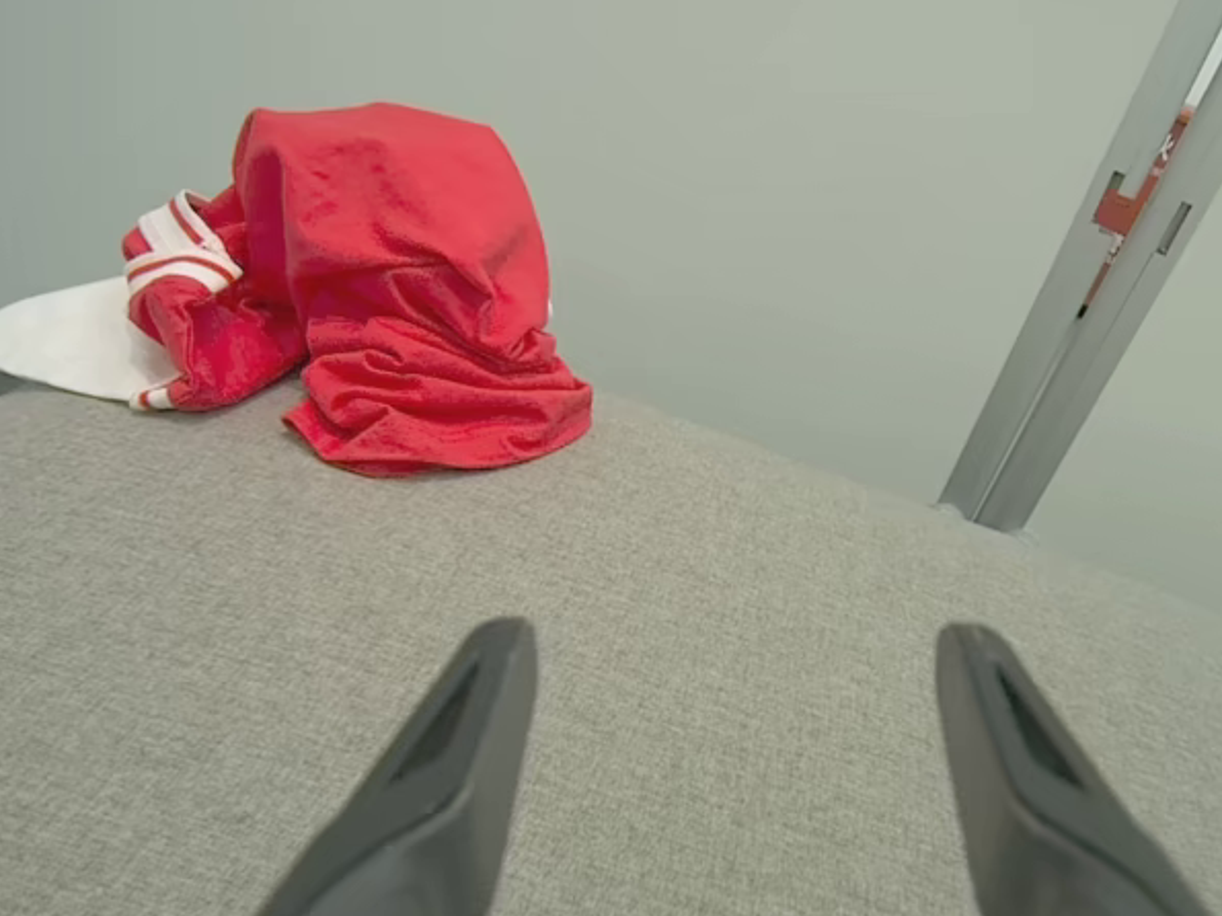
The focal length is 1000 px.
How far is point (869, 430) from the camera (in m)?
0.774
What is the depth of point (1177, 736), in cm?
35.3
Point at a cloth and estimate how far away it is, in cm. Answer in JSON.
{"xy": [362, 259], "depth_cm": 35.6}
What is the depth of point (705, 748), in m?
0.280
